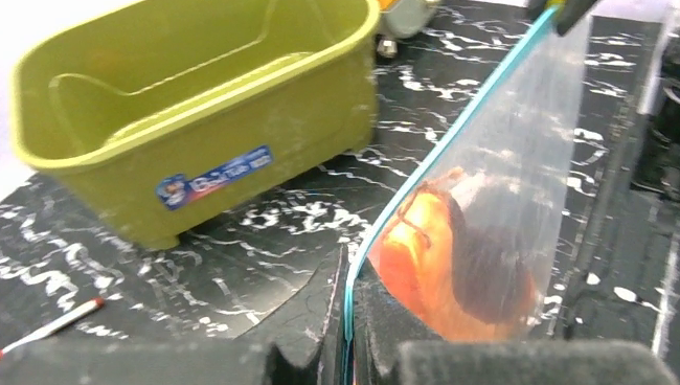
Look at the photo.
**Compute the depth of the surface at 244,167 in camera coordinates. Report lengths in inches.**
About 18.9 in.

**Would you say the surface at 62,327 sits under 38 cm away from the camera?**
Nope.

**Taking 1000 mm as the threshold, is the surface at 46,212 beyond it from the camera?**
Nope.

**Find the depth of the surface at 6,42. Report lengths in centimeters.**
About 61.3 cm.

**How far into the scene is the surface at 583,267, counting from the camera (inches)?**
About 16.7 in.

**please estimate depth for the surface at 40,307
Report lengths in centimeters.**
About 50.2 cm.

